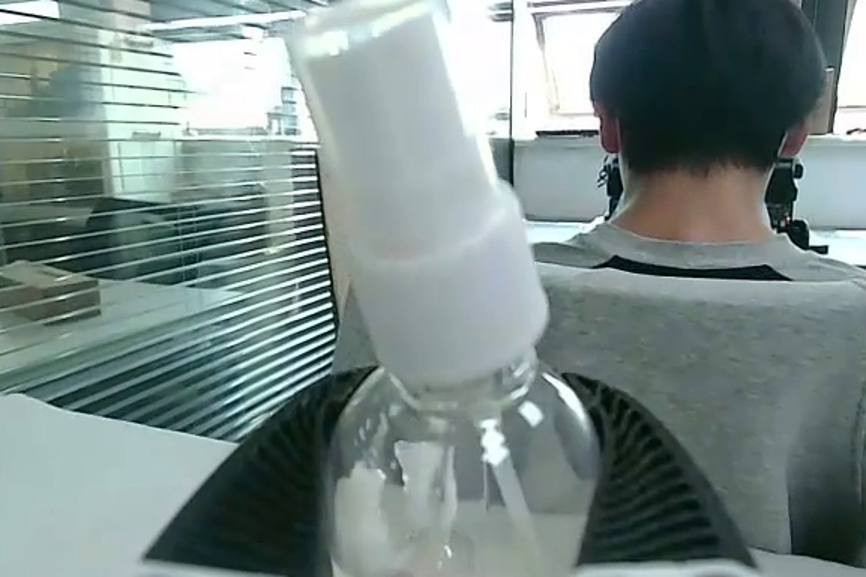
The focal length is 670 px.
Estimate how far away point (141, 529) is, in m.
0.480
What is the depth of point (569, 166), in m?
2.139
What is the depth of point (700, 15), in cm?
51.8
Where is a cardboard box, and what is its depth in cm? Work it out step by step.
Location: (36, 292)
Opposite edges: (45, 265), (45, 320)
Span in the image = 320 - 265 = 55 px
Real span ≈ 7.4 cm
Depth = focal length · real span / span in the image = 670 · 7.4 / 55 = 90.1 cm
